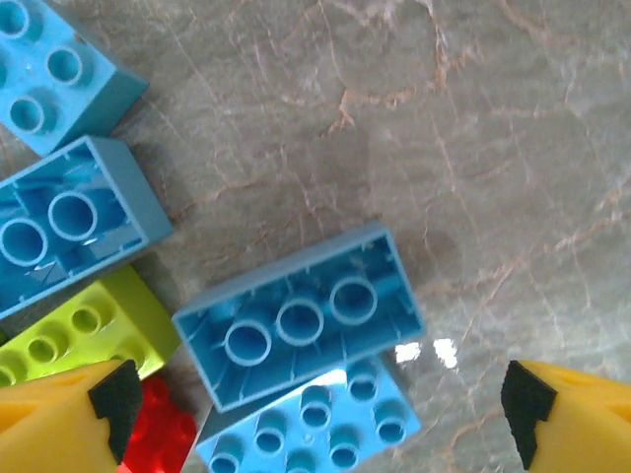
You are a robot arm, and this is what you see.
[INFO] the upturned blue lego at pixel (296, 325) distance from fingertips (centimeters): 2.0
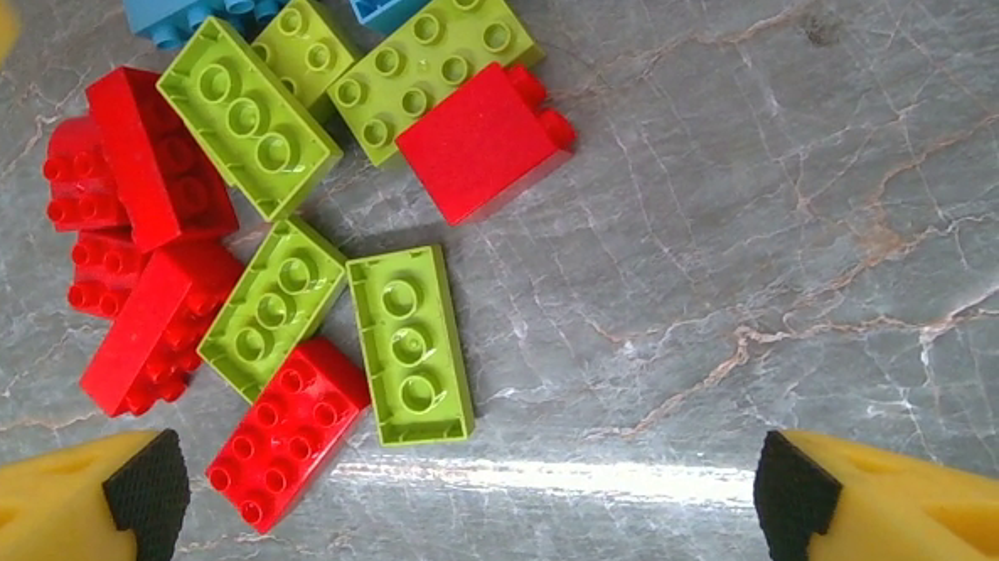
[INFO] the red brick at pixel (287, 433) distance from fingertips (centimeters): 15.3
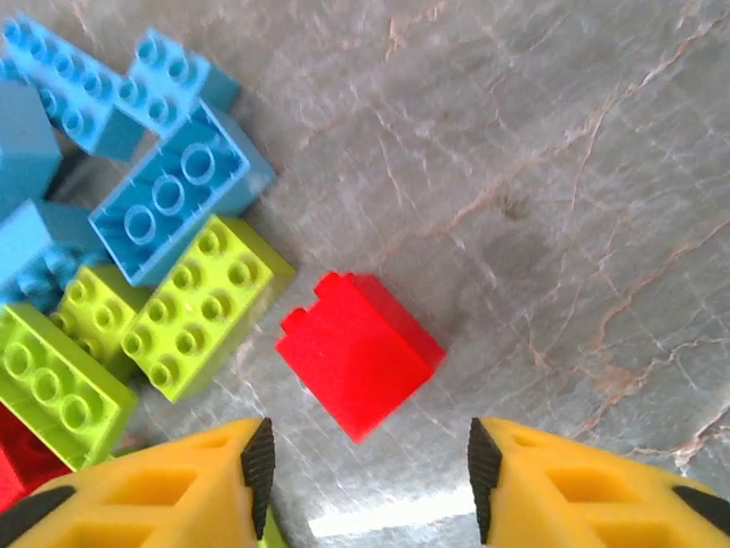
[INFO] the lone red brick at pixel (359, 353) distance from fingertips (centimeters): 3.7
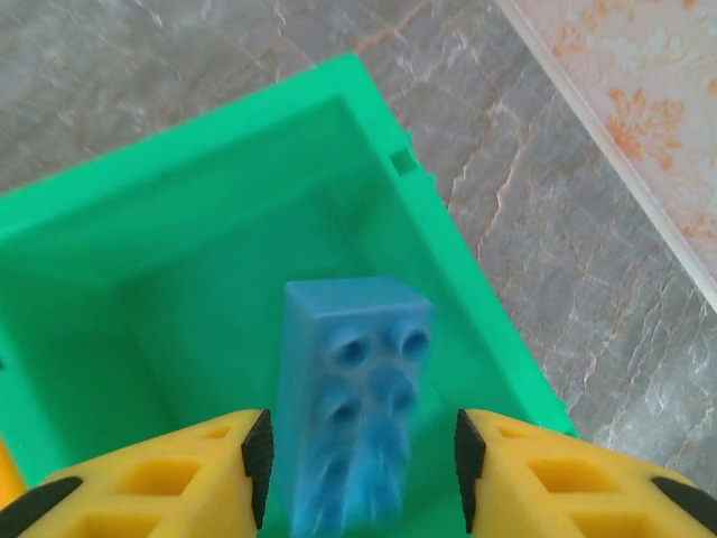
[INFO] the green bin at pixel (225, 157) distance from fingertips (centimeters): 8.1
